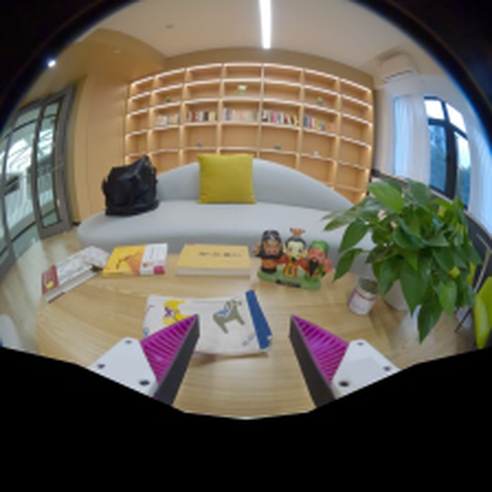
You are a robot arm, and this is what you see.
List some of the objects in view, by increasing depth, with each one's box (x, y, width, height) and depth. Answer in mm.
white tin can: [349, 277, 29, 37], 373 mm
colorful figurine: [305, 239, 27, 40], 455 mm
colorful figurine: [279, 228, 29, 49], 468 mm
colorful figurine: [253, 231, 30, 44], 483 mm
yellow book: [103, 244, 64, 33], 525 mm
yellow book: [176, 244, 74, 33], 537 mm
black leather bag: [101, 156, 57, 59], 952 mm
yellow pillow: [198, 154, 59, 50], 1285 mm
light gray sofa: [77, 158, 274, 108], 1425 mm
wooden bookshelf: [125, 62, 248, 142], 2274 mm

